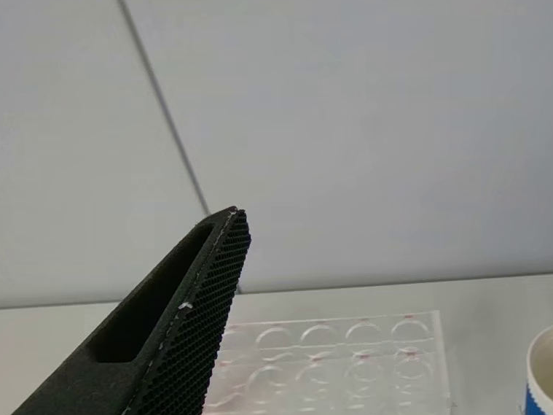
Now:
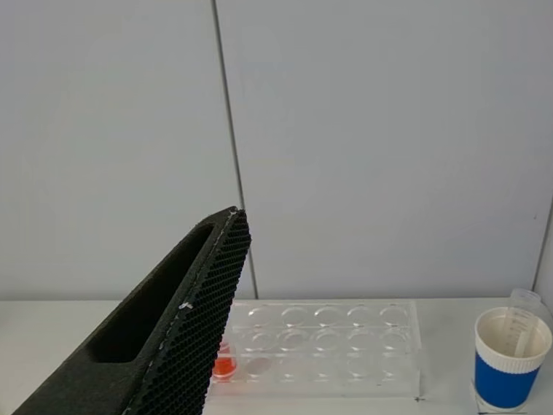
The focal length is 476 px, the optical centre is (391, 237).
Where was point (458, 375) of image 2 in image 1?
[502, 401]
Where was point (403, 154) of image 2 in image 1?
[411, 103]
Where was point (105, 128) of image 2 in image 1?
out of view
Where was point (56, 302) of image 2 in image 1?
[2, 315]
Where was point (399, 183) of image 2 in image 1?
[409, 143]
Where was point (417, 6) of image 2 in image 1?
out of view
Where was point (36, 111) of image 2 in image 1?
out of view
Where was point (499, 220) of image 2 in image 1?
[552, 181]
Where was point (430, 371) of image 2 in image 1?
[465, 398]
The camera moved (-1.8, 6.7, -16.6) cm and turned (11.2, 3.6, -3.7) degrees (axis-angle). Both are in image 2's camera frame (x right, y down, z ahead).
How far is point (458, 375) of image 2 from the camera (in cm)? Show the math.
Same point in image 1: (502, 401)
Lens distortion: small
Corrected for the turn = (502, 401) rotated by (-11.2, -3.6, 3.7) degrees = (465, 518)
Shift in y = 518 - 375 = 143 px
Pixels from centre = 518 - 237 = 281 px
Depth = (focal length * move down - pixels from centre * move ahead) / shift = (476 * 6.7 - 281 * (-16.6)) / 143 = (3189.2 - (-4664.6)) / 143 = 7853.8 / 143 = 54.9 cm
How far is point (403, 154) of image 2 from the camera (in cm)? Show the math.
Same point in image 1: (411, 103)
Lens distortion: small
Corrected for the turn = (411, 103) rotated by (-11.2, -3.6, 3.7) degrees = (386, 200)
Shift in y = 200 - 154 = 46 px
Pixels from centre = 200 - 237 = -37 px
Depth = (focal length * move down - pixels from centre * move ahead) / shift = (476 * 6.7 - (-37) * (-16.6)) / 46 = (3189.2 - 614.2) / 46 = 2575 / 46 = 56.0 cm
